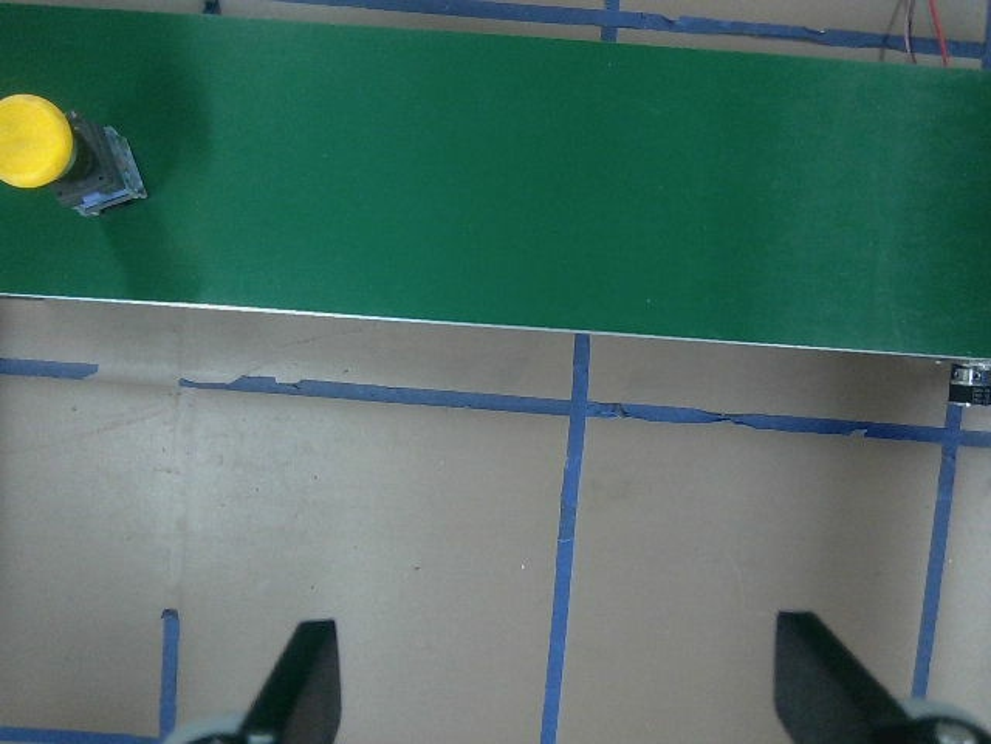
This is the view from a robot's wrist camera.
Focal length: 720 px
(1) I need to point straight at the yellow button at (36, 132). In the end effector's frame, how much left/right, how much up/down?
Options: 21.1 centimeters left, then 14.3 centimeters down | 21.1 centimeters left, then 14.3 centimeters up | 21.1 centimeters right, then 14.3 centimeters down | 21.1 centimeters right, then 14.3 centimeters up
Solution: 21.1 centimeters left, then 14.3 centimeters up
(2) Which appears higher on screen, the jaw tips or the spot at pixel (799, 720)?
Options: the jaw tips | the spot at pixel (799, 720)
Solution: the jaw tips
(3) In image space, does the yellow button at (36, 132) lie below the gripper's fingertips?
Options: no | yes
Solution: no
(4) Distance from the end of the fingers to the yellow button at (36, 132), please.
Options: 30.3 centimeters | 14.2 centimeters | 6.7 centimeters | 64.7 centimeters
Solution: 30.3 centimeters
